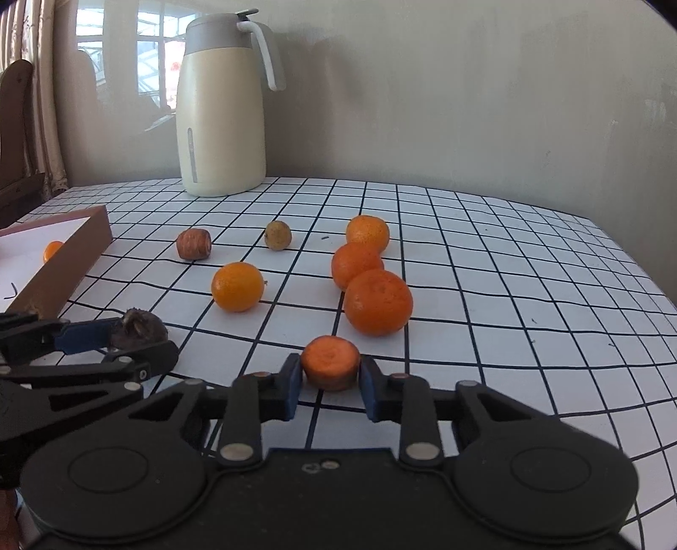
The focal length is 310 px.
[request] Give me the range from the camera to pixel (181, 96).
[reply] 345mm
[request] How far off is pixel (535, 76) from whoever took this picture?
[reply] 347mm
[request] camera to pixel (390, 91) distance pls
[reply] 420mm
[request] Quick one: depth of pixel (235, 210)?
[reply] 374mm
[request] Give me the range from the camera to pixel (156, 73).
[reply] 436mm
[request] Tell me the distance from the viewpoint to pixel (339, 229).
[reply] 328mm
